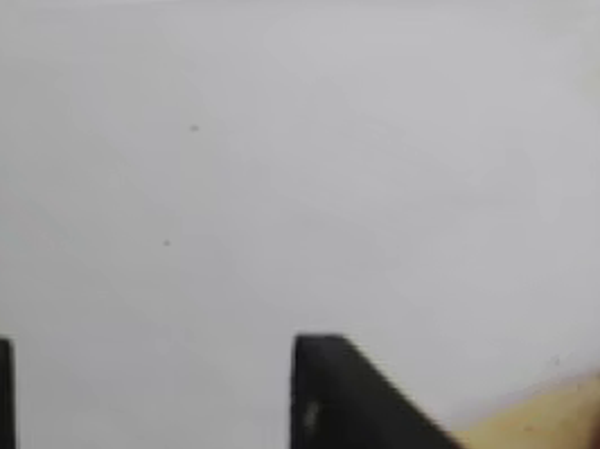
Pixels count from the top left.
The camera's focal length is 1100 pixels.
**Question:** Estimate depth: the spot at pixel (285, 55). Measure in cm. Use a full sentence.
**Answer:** The spot at pixel (285, 55) lies at roughly 23.5 centimeters from the camera.

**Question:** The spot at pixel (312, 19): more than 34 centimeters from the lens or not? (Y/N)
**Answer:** N

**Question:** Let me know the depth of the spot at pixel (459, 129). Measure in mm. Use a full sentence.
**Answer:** From where the picture was taken, the spot at pixel (459, 129) is about 249 millimeters away.

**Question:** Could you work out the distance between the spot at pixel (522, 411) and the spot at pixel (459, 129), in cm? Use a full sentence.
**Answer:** As the crow flies, the spot at pixel (522, 411) to the spot at pixel (459, 129) is 7.1 centimeters.

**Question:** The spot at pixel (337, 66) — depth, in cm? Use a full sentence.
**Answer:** From where the picture was taken, the spot at pixel (337, 66) is about 23.8 centimeters away.

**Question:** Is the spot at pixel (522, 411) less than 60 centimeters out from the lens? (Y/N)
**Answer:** Y

